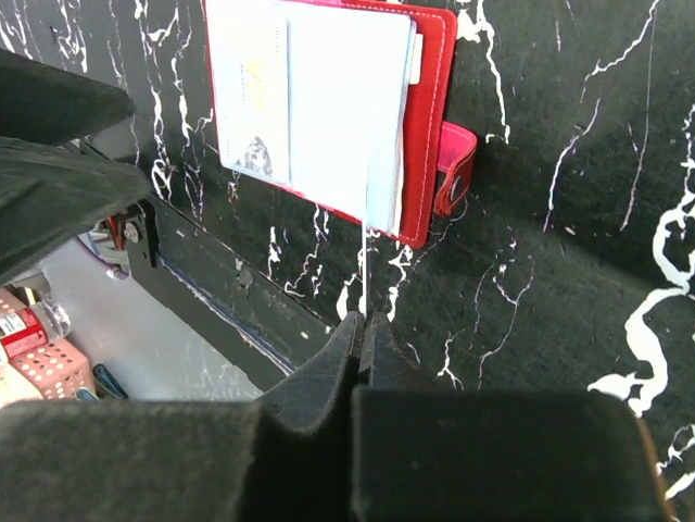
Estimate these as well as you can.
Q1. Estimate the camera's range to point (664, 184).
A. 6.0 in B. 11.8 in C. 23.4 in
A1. A

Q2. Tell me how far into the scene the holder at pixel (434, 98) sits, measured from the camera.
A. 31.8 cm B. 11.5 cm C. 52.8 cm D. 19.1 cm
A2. D

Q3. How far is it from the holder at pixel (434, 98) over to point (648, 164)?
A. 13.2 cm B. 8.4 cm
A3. B

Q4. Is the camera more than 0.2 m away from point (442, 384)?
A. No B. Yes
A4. B

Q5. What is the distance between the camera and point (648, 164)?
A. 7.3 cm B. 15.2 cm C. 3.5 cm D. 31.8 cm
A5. B

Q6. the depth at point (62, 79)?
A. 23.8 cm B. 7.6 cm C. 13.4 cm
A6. A

